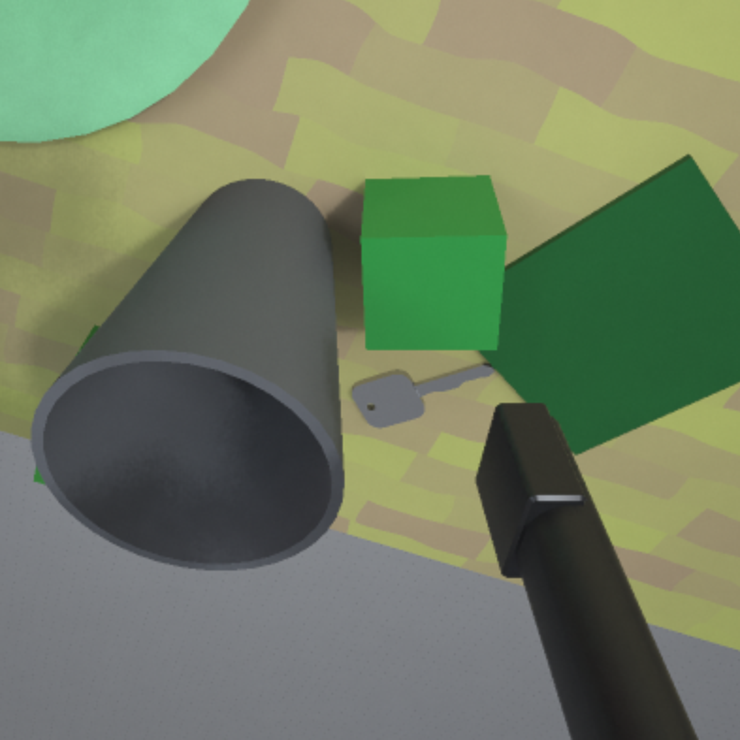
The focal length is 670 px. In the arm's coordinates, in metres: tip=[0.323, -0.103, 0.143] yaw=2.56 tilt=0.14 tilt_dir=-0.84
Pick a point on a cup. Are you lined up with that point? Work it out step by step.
Cup: pixel (206, 430)
Where the gripper would land: (307, 130)
Offset right in the image: about -0.022 m
Offset up in the image: about -0.076 m
Image right, in the arm's axes = (cos(yaw), sin(yaw)) = (cos(2.56), sin(2.56)) = (-0.836, 0.549)
Image up, in the arm's axes = (-sin(yaw), cos(yaw)) = (-0.549, -0.836)
Move = offset right * image right + offset up * image up = -0.022 * (-0.836, 0.549) + (-0.076) * (-0.549, -0.836) = (0.060, 0.051) m
New position = tip + move = (0.323, -0.103) + (0.060, 0.051) = (0.383, -0.052) m
Length of the move = sqrt(0.060^2 + 0.051^2) = 0.079 m
Lined up (within 0.02 m)? 0.079 >= 0.02, so no
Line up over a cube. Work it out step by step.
Cube: pixel (432, 264)
Where the gripper would land: (307, 130)
Offset right in the image: about 0.044 m
Offset up in the image: about -0.023 m
Image right, in the arm's axes = (cos(yaw), sin(yaw)) = (cos(2.56), sin(2.56)) = (-0.836, 0.549)
Image up, in the arm's axes = (-sin(yaw), cos(yaw)) = (-0.549, -0.836)
Move = offset right * image right + offset up * image up = 0.044 * (-0.836, 0.549) + (-0.023) * (-0.549, -0.836) = (-0.024, 0.043) m
New position = tip + move = (0.323, -0.103) + (-0.024, 0.043) = (0.299, -0.060) m
Length of the move = sqrt((-0.024)^2 + 0.043^2) = 0.049 m
Already lined up (within 0.02 m)? 0.049 >= 0.02, so no
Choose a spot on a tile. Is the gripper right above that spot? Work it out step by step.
Tile: pixel (641, 311)
Where the gripper would land: (307, 130)
Offset right in the image: about 0.128 m
Offset up in the image: about -0.060 m
Image right, in the arm's axes = (cos(yaw), sin(yaw)) = (cos(2.56), sin(2.56)) = (-0.836, 0.549)
Image up, in the arm's axes = (-sin(yaw), cos(yaw)) = (-0.549, -0.836)
Move = offset right * image right + offset up * image up = 0.128 * (-0.836, 0.549) + (-0.060) * (-0.549, -0.836) = (-0.074, 0.120) m
New position = tip + move = (0.323, -0.103) + (-0.074, 0.120) = (0.249, 0.017) m
Length of the move = sqrt((-0.074)^2 + 0.120^2) = 0.141 m
Lined up (within 0.02 m)? 0.141 >= 0.02, so no
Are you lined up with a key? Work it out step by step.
Key: pixel (405, 394)
Where the gripper would land: (307, 130)
Offset right in the image: about 0.047 m
Offset up in the image: about -0.112 m
Image right, in the arm's axes = (cos(yaw), sin(yaw)) = (cos(2.56), sin(2.56)) = (-0.836, 0.549)
Image up, in the arm's axes = (-sin(yaw), cos(yaw)) = (-0.549, -0.836)
Move = offset right * image right + offset up * image up = 0.047 * (-0.836, 0.549) + (-0.112) * (-0.549, -0.836) = (0.022, 0.119) m
New position = tip + move = (0.323, -0.103) + (0.022, 0.119) = (0.345, 0.016) m
Length of the move = sqrt(0.022^2 + 0.119^2) = 0.121 m
Lined up (within 0.02 m)? 0.121 >= 0.02, so no
